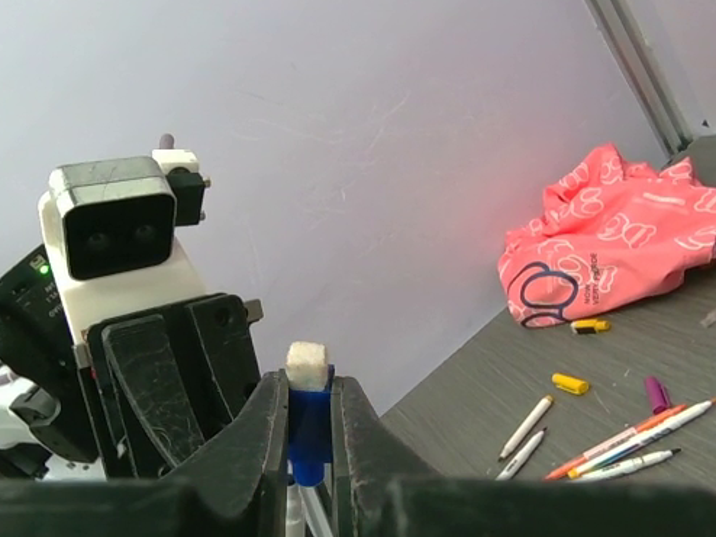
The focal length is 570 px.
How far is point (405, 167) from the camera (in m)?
0.769
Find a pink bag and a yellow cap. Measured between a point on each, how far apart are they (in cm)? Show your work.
Pink bag: pixel (622, 228), depth: about 63.0 cm
Yellow cap: pixel (567, 383), depth: about 58.2 cm
Gap in the image plane: about 18.7 cm
Depth gap = 63.0 - 58.2 = 4.8 cm
Total distance = sqrt(gap in the image plane^2 + depth gap^2) = sqrt(18.7^2 + 4.8^2) = 19.3 cm
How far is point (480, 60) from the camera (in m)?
0.753
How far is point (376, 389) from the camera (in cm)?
84.6
